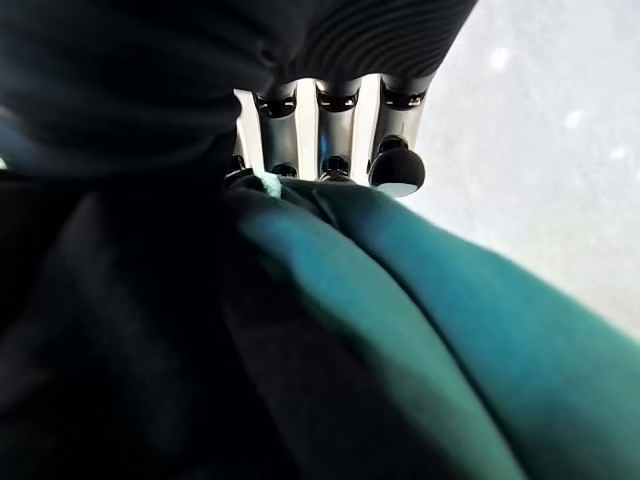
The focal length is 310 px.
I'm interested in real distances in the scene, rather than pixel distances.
Question: Checking: how far is point [36, 358] from point [93, 224]?
Answer: 3.1 cm.

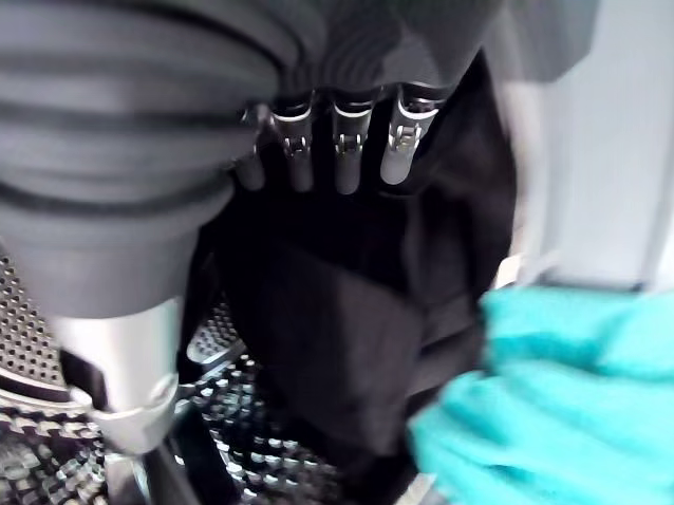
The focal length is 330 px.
Question: Checking: how far is point [243, 108] from point [247, 105]?
Answer: 0.1 cm.

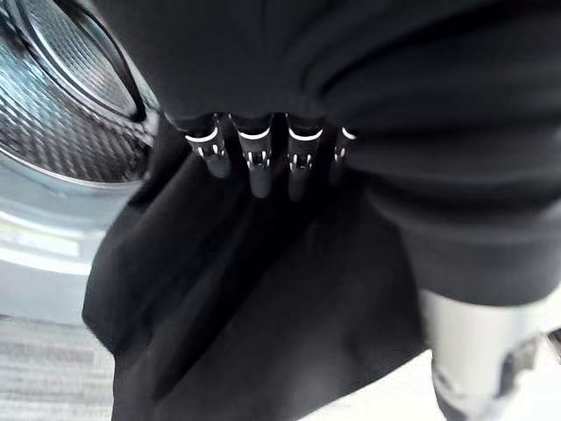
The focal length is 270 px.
Question: Checking: how far is point [21, 396] from point [469, 346]?
Answer: 58.5 cm.

